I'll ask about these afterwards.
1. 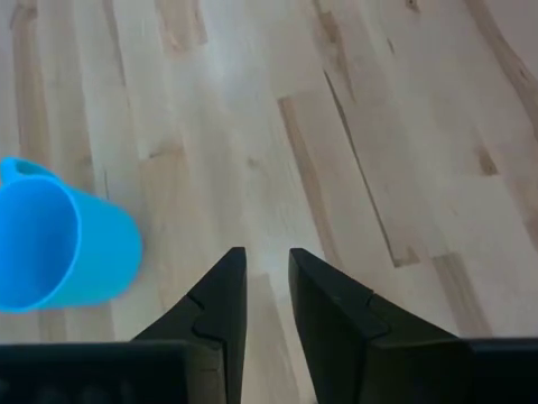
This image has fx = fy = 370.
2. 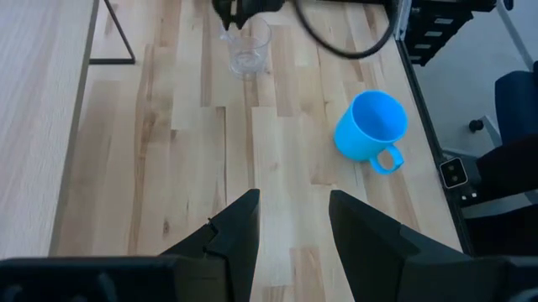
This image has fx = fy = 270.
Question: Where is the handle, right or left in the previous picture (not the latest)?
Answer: left

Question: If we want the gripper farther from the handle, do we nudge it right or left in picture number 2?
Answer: left

